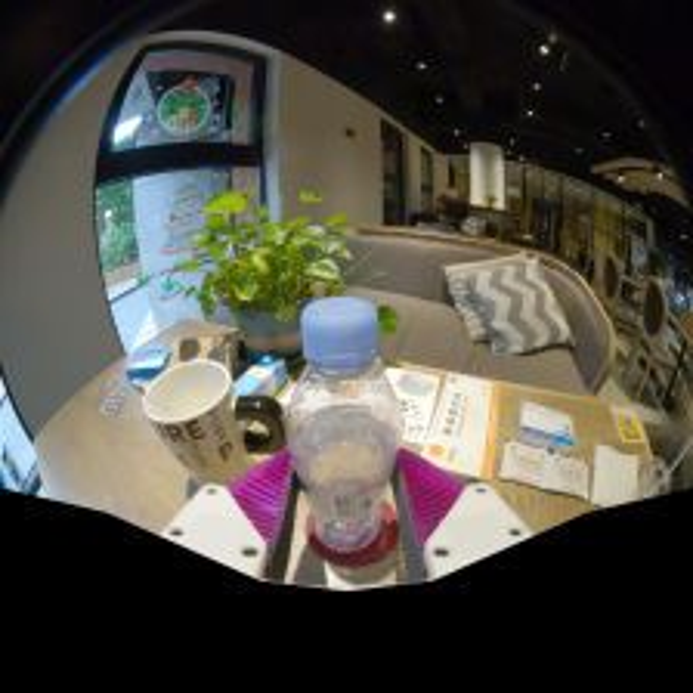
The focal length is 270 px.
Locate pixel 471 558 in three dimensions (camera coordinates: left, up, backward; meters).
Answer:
(-0.036, -0.063, -0.053)

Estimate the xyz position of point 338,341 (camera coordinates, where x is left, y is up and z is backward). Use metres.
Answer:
(0.003, 0.001, -0.089)

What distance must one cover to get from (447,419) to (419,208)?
16.293ft

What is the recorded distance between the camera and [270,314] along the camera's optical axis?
15.61 inches

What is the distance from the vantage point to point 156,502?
209mm

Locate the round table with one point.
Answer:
[103,459]

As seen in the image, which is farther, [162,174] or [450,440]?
[162,174]

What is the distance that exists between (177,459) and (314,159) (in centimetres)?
220.3

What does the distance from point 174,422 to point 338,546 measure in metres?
0.164

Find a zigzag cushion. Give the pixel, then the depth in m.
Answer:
(518,304), 0.880 m

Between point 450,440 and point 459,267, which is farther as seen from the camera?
point 459,267

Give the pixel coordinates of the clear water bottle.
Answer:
[344,434]

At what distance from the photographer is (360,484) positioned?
0.357 ft

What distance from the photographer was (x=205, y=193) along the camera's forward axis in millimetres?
1173

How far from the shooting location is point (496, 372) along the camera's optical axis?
0.775 metres

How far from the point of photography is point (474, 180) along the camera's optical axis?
373.4 cm

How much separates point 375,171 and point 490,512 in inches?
134.37

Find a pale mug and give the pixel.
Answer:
[193, 409]

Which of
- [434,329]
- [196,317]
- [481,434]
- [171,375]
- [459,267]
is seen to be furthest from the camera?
[196,317]

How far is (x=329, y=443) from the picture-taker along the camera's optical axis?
100 mm

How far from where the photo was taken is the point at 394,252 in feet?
4.224

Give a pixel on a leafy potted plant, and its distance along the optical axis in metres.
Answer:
(267, 267), 0.352 metres
